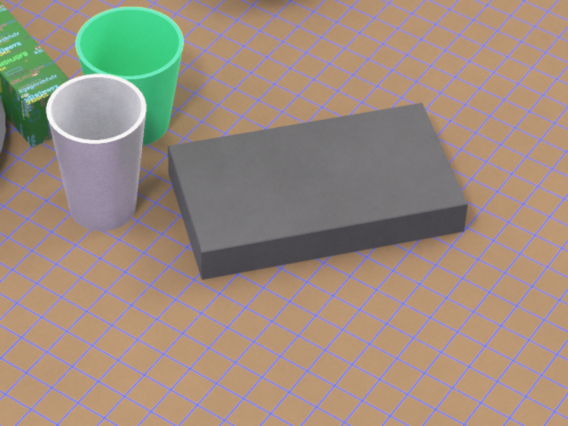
Query: The cup at 134,55 and the point at 252,307: distance?
Result: around 0.8 ft
Query: depth of the cup at 134,55
Result: around 4.9 ft
Query: How far into the scene is the box at 314,190, counting from the camera?
Result: around 4.6 ft
Query: If you measured straight from the box at 314,190 to the point at 320,424 with a ruler, what would you get?
Result: around 0.6 ft
Query: Estimate depth: the point at 153,2.
Result: around 5.2 ft
